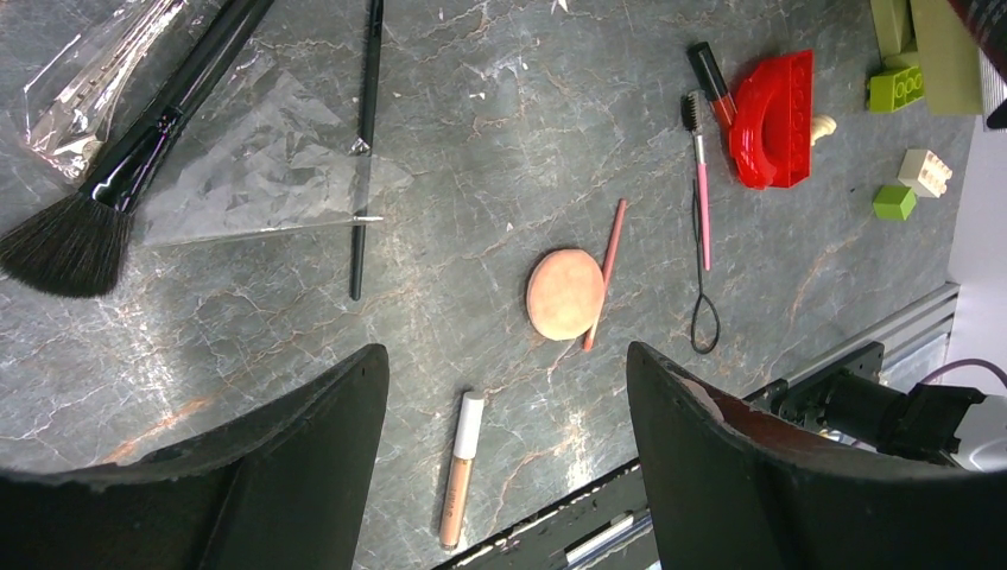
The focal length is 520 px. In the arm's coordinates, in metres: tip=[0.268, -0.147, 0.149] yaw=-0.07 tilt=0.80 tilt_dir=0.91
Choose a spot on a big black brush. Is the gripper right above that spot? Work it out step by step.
Big black brush: at (64, 248)
Going straight down, the gripper lands at: (373, 268)
Error right in the picture: about -0.119 m
Error up in the picture: about 0.024 m
Picture right, in the arm's axes = (cos(yaw), sin(yaw)) = (cos(-0.07), sin(-0.07)) = (0.998, -0.070)
Picture up, in the arm's axes = (-sin(yaw), cos(yaw)) = (0.070, 0.998)
Move = error right * picture right + error up * picture up = -0.119 * (0.998, -0.070) + 0.024 * (0.070, 0.998) = (-0.117, 0.032) m
Target = tip + move = (0.268, -0.147) + (-0.117, 0.032) = (0.151, -0.115) m
Distance to move = sqrt((-0.117)^2 + 0.032^2) = 0.121 m
Lined up (within 0.02 m)? 0.121 >= 0.02, so no
